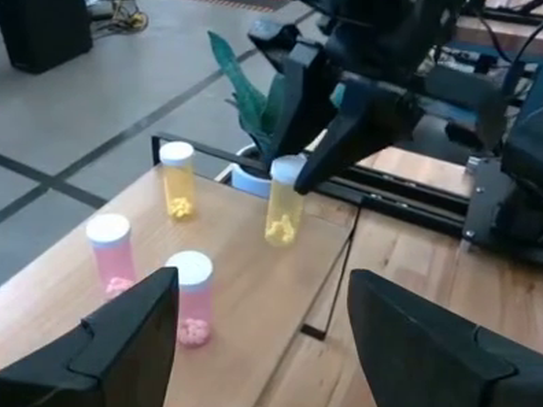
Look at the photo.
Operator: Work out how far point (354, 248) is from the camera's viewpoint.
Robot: Its depth is about 57.7 cm.
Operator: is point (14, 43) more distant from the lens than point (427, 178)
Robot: Yes
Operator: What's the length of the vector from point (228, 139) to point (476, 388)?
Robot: About 242.2 cm.
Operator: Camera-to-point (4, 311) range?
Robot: Close to 28.4 cm.
